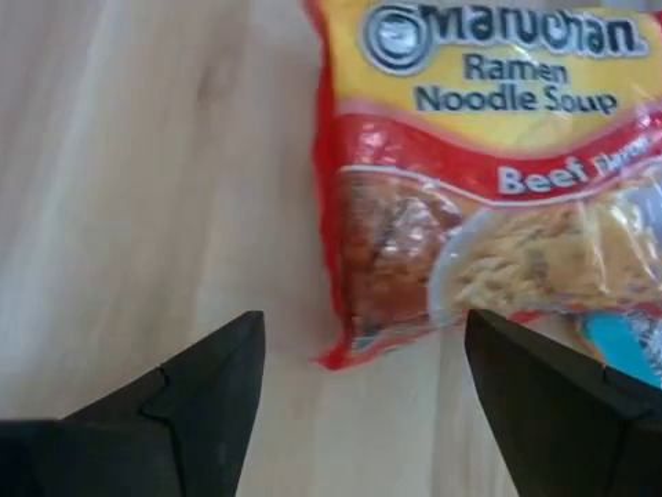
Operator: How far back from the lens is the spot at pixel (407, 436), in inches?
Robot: 6.0 in
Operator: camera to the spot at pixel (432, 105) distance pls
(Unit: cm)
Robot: 13.1 cm
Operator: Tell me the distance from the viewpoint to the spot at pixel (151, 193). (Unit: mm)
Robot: 132 mm
